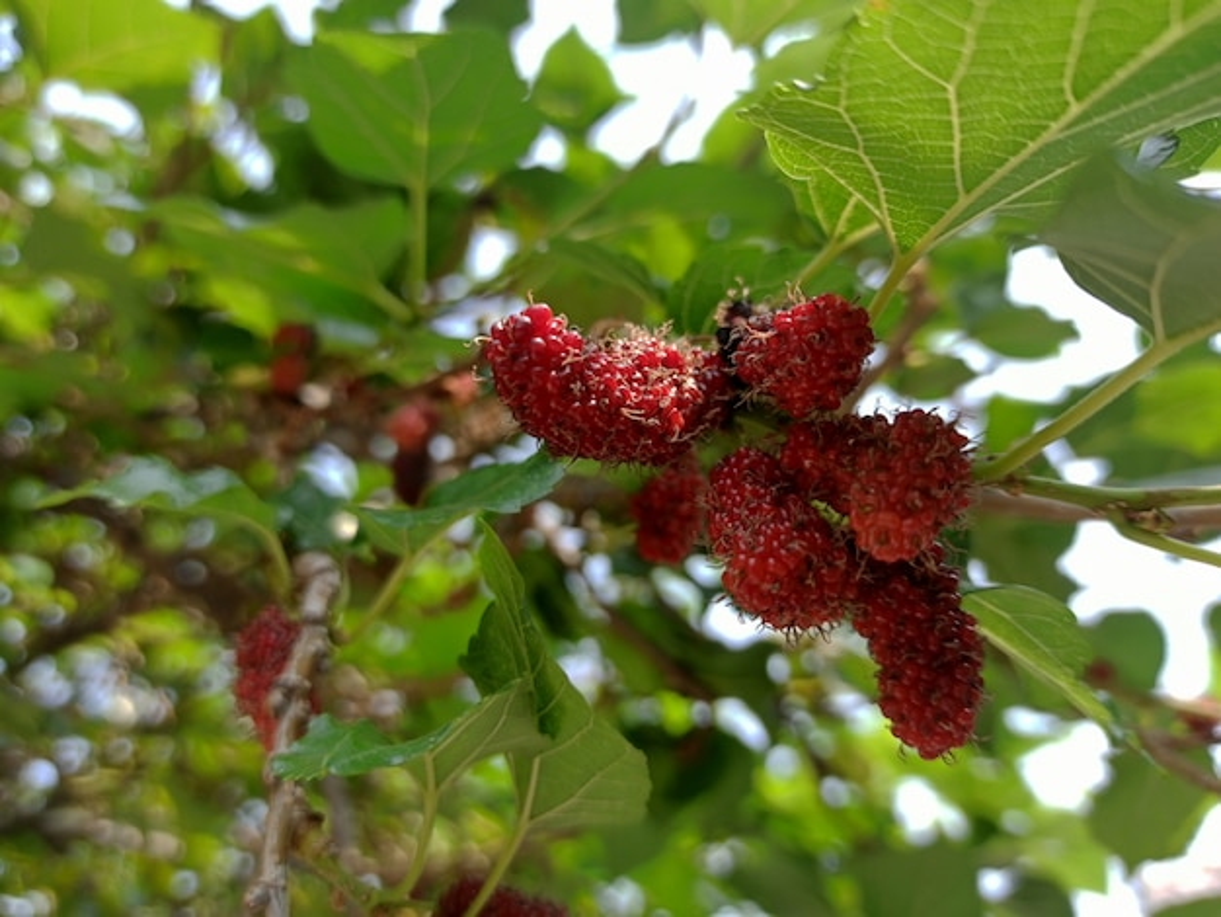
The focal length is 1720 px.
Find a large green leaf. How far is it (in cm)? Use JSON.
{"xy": [560, 715], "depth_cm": 19.2}
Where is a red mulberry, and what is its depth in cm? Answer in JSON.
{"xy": [605, 389], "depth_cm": 17.6}
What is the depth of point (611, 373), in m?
0.18
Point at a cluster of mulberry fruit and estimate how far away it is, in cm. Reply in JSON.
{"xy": [777, 490], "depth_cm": 17.3}
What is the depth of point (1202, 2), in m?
0.15
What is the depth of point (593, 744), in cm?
19.6
